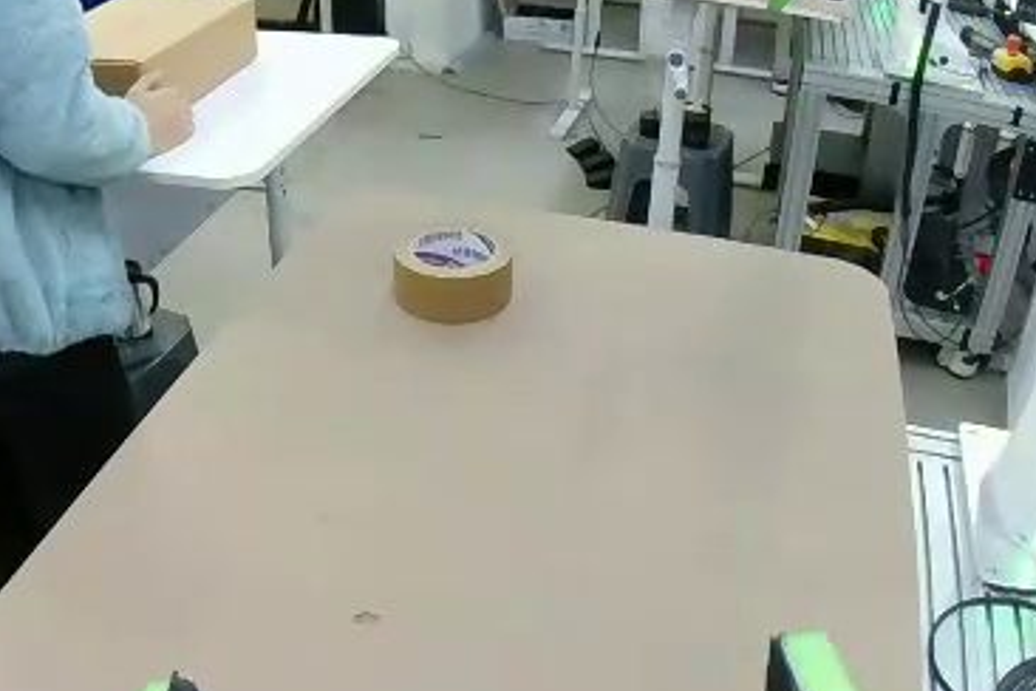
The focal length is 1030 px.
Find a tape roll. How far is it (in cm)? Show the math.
Position in the image: (454, 273)
Edge pixels: (394, 277), (510, 277)
Span in the image = 510 − 394 = 116 px
True span ≈ 10.5 cm
Depth = focal length × true span ÷ span in the image = 1030 × 10.5 ÷ 116 = 93.2 cm
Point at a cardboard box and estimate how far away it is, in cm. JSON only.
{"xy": [196, 38], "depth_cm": 137.4}
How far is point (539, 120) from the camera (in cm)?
367.7
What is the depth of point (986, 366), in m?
2.378
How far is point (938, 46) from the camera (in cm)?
218.9
